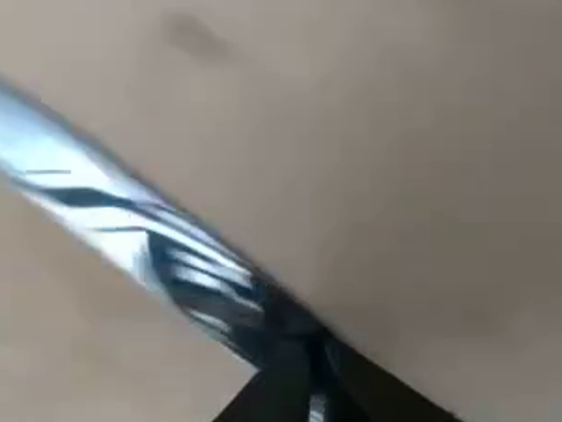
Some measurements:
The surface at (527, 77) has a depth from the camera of 0.088m.
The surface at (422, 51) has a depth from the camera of 0.091m.
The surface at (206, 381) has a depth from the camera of 0.121m.
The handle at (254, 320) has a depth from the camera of 0.112m.
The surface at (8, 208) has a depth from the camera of 0.126m.
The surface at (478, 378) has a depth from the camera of 0.100m.
